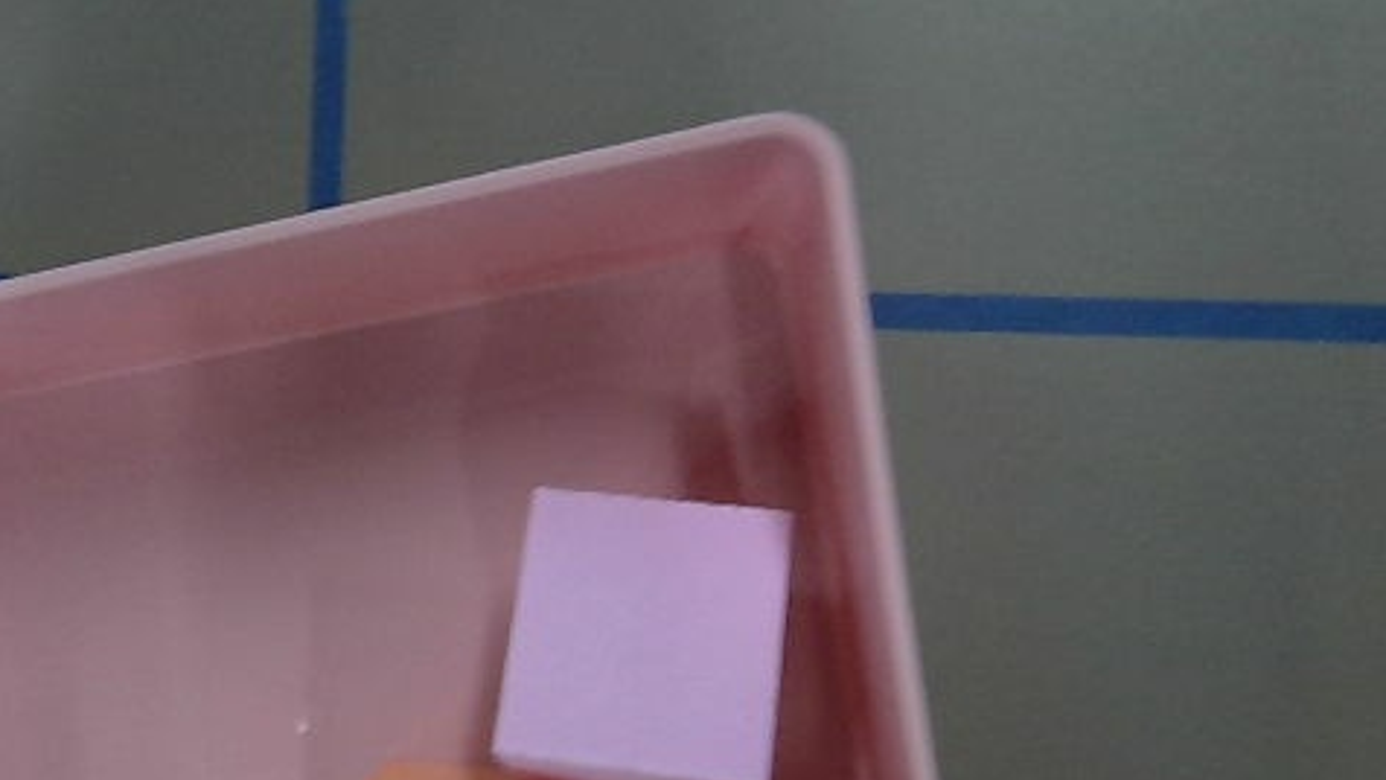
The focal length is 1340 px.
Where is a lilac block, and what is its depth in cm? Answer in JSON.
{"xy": [642, 670], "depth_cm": 31.4}
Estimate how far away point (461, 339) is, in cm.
38.3
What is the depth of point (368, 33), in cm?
39.0
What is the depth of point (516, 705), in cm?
31.9
